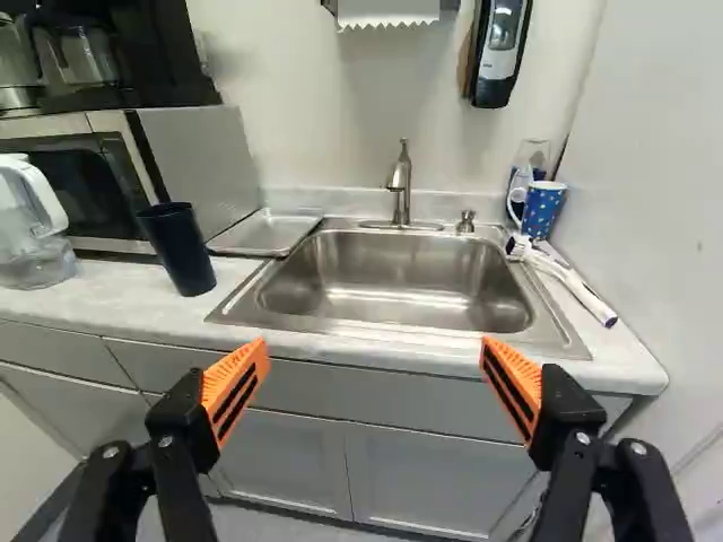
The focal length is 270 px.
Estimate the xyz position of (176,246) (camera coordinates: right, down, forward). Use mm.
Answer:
(-349, -67, 478)

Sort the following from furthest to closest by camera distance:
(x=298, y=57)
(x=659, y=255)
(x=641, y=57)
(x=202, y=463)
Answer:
(x=298, y=57) → (x=641, y=57) → (x=659, y=255) → (x=202, y=463)

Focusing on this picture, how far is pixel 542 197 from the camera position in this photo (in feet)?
2.21

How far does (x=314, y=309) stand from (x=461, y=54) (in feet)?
2.61

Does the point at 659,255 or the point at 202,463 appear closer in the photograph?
the point at 202,463

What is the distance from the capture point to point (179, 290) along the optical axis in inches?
21.13

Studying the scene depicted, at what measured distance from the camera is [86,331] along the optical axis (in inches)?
19.67

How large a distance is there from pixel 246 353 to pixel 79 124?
668 mm

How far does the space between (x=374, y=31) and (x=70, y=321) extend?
0.95 metres

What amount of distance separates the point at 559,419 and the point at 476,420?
41.9 cm

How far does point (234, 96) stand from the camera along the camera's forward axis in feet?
2.65

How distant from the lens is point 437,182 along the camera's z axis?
867 millimetres

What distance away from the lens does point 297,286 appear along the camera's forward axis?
729 millimetres

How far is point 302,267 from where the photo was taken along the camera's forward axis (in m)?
0.75

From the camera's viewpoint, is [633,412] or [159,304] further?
[159,304]

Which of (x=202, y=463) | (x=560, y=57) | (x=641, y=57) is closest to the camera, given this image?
(x=202, y=463)

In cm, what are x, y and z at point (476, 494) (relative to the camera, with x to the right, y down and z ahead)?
(24.6, 49.7, 63.3)

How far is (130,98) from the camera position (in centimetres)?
50.5

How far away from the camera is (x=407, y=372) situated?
1.412 feet

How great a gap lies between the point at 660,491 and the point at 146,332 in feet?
2.08

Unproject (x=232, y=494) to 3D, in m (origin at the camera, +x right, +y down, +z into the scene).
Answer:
(-0.465, 0.697, 0.885)

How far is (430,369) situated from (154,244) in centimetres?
52.0

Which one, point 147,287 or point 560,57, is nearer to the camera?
point 147,287
